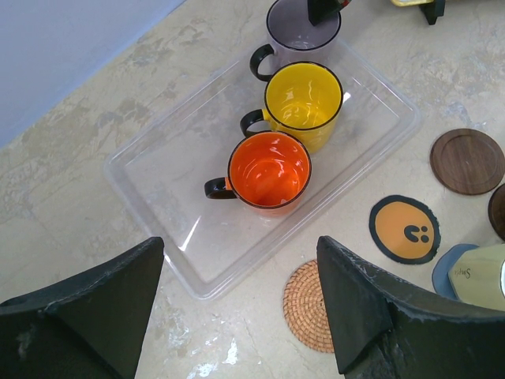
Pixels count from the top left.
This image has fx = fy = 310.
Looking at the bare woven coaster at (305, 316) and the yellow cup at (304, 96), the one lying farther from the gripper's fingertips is the yellow cup.
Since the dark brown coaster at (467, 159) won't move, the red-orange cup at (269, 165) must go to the right in the image to meet it.
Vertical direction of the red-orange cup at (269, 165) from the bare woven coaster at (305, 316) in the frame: up
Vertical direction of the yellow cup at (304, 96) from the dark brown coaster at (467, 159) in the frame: up
